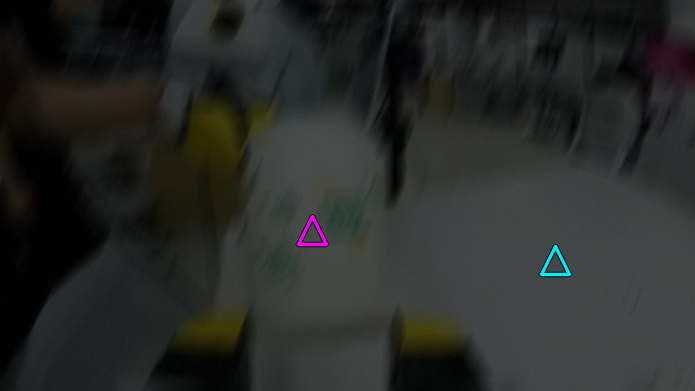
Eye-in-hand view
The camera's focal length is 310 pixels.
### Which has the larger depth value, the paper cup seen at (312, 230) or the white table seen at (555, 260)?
the white table

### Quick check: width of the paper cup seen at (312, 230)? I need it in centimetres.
5.4 cm

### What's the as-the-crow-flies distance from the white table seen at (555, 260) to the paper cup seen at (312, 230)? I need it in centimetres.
51.9 cm

